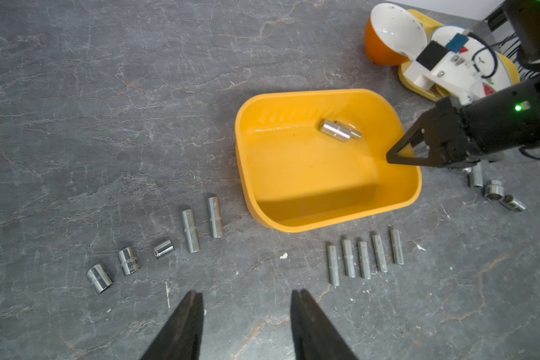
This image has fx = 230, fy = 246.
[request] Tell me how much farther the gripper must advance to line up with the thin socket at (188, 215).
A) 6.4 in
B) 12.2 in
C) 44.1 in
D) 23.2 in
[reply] A) 6.4 in
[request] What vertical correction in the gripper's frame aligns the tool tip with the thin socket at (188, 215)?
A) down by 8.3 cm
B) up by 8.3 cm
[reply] A) down by 8.3 cm
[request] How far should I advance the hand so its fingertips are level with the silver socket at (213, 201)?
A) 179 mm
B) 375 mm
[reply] A) 179 mm
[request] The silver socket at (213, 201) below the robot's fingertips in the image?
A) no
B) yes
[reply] A) no
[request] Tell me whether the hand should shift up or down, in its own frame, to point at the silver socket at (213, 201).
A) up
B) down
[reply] B) down
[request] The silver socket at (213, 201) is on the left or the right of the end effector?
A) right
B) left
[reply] B) left
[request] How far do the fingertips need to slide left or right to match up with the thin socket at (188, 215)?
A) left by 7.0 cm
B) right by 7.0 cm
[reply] A) left by 7.0 cm
